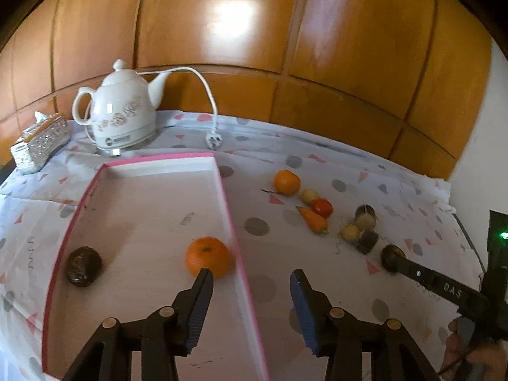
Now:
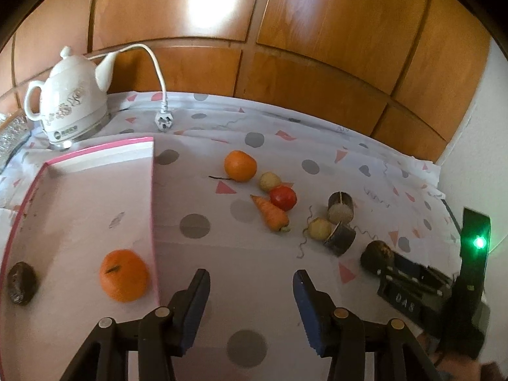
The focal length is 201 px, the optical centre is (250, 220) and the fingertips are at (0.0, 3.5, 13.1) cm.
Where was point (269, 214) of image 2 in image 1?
[312, 220]
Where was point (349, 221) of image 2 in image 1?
[372, 228]
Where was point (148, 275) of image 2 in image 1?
[230, 259]
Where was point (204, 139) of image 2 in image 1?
[252, 159]
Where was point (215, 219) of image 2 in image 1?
[271, 222]
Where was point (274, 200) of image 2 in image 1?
[315, 209]
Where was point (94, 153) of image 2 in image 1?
[156, 162]
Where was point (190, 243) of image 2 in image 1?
[255, 239]
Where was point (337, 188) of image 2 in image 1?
[362, 202]
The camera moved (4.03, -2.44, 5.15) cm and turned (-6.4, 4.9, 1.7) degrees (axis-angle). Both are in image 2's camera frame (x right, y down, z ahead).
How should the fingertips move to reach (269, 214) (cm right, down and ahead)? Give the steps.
Same point in image 1: (312, 220)
Lens distortion: too large to triangulate
Estimated depth ≈ 20.6 cm
Right of the camera = (x − centre x) × depth ÷ focal length = (269 − 250) × 20.6 ÷ 201 = 1.9 cm
Down from the camera = (y − centre y) × depth ÷ focal length = (214 − 220) × 20.6 ÷ 201 = -0.6 cm
From the fingertips = (right, down, depth) − fingertips = (1.9, -0.6, 20.6) − (0.0, 3.5, 13.1) = (1.9, -4.1, 7.5) cm
Would closing now pinch that exact spot? no
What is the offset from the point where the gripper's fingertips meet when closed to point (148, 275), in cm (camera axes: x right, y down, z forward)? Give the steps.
Same point in image 1: (230, 259)
Lens distortion: too large to triangulate
Estimated depth ≈ 12.5 cm
Right of the camera ≈ -7.2 cm
Down from the camera ≈ 3.9 cm
From the fingertips = (right, down, depth) − fingertips = (-7.2, 3.9, 12.5) − (0.0, 3.5, 13.1) = (-7.2, 0.4, -0.6) cm
Would closing now pinch that exact spot? no
